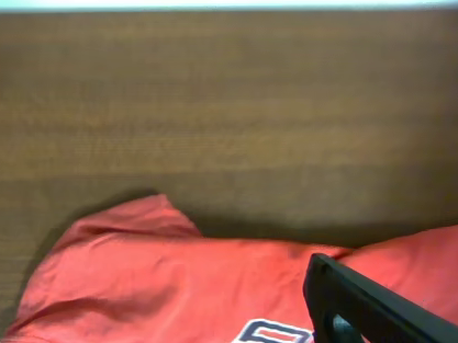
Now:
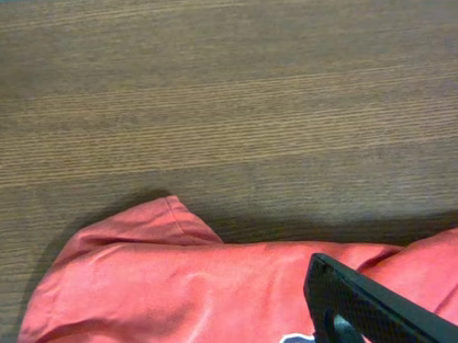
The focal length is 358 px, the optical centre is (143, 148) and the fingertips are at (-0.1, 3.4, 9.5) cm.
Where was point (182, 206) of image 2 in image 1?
[170, 204]
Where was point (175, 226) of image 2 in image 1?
[163, 220]
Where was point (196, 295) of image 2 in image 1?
[177, 281]
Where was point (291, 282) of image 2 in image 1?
[260, 274]
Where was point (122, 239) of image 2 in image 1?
[115, 229]
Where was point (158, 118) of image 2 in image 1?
[153, 127]
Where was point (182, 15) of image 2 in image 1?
[181, 38]
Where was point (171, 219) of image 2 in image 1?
[160, 214]
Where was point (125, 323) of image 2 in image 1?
[114, 303]
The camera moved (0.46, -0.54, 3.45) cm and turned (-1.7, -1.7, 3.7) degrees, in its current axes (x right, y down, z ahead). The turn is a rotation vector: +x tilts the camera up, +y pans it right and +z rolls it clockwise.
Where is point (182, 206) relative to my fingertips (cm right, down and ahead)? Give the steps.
Match in image 1: (170, 204)
Lens distortion: small
Without the rotation = (170, 204) rotated by (1.7, 1.7, -3.7) degrees = (184, 191)
Disparity in y = 191 - 206 = -15 px
Pixels from centre = 191 - 148 = 43 px
Depth = (focal length * move down - pixels from centre * move ahead) / disparity = (358 * (-0.54) - 43 * 3.45) / (-15) = (-193.32 - 148.35) / (-15) = -341.67 / (-15) = 22.8 cm
Right of the camera = (x - centre x) * depth / focal length = (182 - 143) * 22.8 / 358 = 2.5 cm
Down from the camera = (y - centre y) * depth / focal length = (206 - 148) * 22.8 / 358 = 3.7 cm
Offset = (right, down, depth) - fingertips = (2.5, 3.7, 22.8) - (-0.1, 3.4, 9.5) = (2.6, 0.3, 13.3) cm
Would the fingertips close on that exact spot? no
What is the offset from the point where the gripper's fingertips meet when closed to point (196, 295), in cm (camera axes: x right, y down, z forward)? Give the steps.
Match in image 1: (177, 281)
Lens distortion: small
Without the rotation = (177, 281) rotated by (1.7, 1.7, -3.7) degrees = (195, 267)
Disparity in y = 267 - 295 = -28 px
Pixels from centre = 267 - 148 = 119 px
Depth = (focal length * move down - pixels from centre * move ahead) / disparity = (358 * (-0.54) - 119 * 3.45) / (-28) = (-193.32 - 410.55) / (-28) = -603.87 / (-28) = 21.6 cm
Right of the camera = (x - centre x) * depth / focal length = (196 - 143) * 21.6 / 358 = 3.2 cm
Down from the camera = (y - centre y) * depth / focal length = (295 - 148) * 21.6 / 358 = 8.9 cm
Offset = (right, down, depth) - fingertips = (3.2, 8.9, 21.6) - (-0.1, 3.4, 9.5) = (3.3, 5.5, 12.1) cm
Would the fingertips close on that exact spot? no
